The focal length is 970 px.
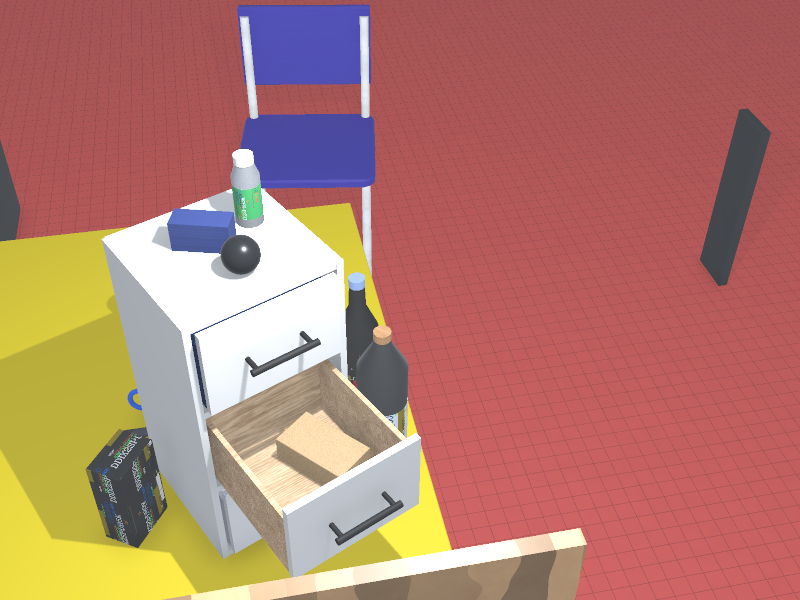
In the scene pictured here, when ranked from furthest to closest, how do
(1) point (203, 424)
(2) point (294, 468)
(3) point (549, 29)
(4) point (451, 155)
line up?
(3) point (549, 29)
(4) point (451, 155)
(2) point (294, 468)
(1) point (203, 424)

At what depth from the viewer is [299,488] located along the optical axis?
1.508 metres

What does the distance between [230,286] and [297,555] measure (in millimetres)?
387

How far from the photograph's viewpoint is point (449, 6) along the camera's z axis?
512.3 centimetres

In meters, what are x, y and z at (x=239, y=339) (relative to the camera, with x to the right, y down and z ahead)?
(-0.223, 0.055, 1.349)

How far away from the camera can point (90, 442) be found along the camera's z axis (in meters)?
1.814

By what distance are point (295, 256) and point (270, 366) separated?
168mm

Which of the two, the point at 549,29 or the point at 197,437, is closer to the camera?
the point at 197,437

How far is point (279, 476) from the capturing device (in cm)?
152.5

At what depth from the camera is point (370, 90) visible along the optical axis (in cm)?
441.6

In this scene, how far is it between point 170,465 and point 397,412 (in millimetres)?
401

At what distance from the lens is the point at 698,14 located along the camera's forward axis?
5072 mm

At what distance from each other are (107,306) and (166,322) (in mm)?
840

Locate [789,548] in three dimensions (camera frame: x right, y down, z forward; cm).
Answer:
(101.9, 65.0, 254.2)

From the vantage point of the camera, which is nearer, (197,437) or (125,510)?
(197,437)

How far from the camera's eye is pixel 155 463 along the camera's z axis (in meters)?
1.619

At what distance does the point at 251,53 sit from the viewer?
3158 mm
